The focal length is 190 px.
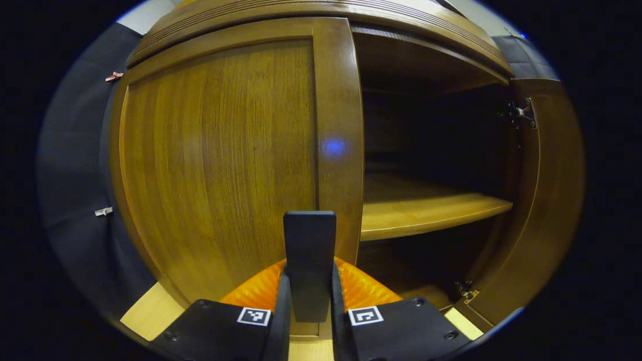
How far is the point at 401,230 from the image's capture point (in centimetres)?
16.2

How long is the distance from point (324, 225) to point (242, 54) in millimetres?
165

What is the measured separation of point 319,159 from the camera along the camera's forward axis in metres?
0.14

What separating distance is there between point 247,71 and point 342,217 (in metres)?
0.16

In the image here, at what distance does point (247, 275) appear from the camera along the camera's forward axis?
6.28 inches

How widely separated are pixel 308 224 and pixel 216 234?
10.4 centimetres

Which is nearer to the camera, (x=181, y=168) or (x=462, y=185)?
(x=181, y=168)

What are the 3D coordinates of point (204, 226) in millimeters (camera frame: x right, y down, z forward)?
(-108, 50, 144)

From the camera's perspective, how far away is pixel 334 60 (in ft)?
0.39

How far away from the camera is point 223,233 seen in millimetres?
146

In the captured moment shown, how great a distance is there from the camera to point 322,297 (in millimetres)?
110

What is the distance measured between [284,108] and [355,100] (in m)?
0.06

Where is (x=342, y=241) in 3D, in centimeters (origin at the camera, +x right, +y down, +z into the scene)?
(1.9, 6.1, 15.2)

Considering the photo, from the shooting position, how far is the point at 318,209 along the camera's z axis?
0.15m

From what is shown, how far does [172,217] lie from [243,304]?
0.13 metres

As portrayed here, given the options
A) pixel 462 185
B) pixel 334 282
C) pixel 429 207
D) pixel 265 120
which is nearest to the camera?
pixel 334 282

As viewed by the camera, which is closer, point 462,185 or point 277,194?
point 277,194

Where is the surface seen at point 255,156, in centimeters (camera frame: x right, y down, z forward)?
(-5.0, -2.1, 13.4)

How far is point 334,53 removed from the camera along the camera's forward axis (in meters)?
0.12

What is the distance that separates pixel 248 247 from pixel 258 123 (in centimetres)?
12.4

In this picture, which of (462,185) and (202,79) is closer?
(202,79)

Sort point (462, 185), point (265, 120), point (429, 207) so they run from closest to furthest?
point (265, 120)
point (429, 207)
point (462, 185)

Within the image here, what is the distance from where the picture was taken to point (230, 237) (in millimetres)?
148
